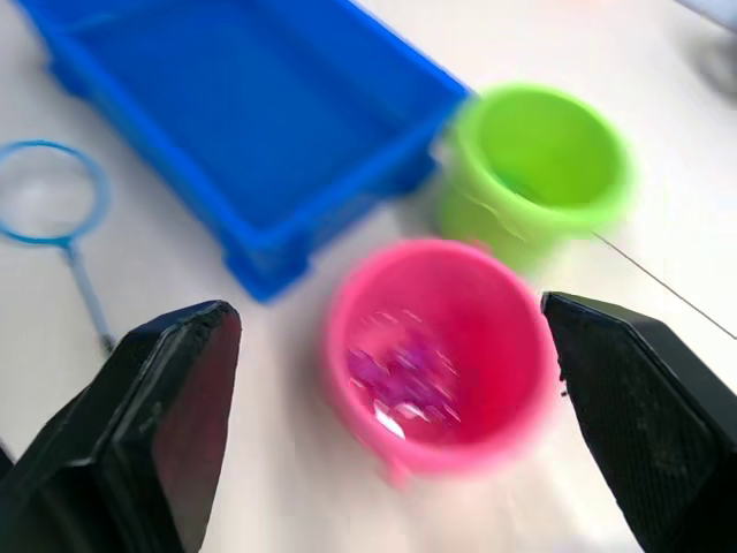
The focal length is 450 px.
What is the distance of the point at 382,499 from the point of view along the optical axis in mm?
225

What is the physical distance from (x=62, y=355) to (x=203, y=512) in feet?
0.708

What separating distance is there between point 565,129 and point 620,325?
10.31 inches

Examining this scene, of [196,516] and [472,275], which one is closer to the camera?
[196,516]

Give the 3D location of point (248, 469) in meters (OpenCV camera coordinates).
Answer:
(-0.061, 0.099, 0.226)

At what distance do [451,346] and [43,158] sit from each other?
0.954ft

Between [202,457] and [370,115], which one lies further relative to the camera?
[370,115]

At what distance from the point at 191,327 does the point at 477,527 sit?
208 millimetres

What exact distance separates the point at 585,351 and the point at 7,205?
13.11 inches

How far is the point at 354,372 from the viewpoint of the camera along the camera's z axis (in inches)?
9.54

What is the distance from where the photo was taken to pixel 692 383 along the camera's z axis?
60 millimetres

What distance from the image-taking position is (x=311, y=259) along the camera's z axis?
0.286 meters

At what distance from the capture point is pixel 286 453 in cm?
22.9

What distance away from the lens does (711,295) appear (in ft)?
1.038

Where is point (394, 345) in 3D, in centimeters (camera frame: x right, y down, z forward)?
(1.5, 4.1, 25.6)

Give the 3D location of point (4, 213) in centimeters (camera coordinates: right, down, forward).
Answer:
(-22.5, -3.7, 27.3)

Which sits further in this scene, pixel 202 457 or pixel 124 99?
pixel 124 99

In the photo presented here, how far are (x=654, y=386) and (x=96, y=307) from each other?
274 mm

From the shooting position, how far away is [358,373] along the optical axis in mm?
243

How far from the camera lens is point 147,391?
61mm

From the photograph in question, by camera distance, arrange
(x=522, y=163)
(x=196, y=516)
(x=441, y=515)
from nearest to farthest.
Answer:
(x=196, y=516) → (x=441, y=515) → (x=522, y=163)

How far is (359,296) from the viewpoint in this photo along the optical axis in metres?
0.220

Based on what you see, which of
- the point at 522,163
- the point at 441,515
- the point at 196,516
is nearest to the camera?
the point at 196,516
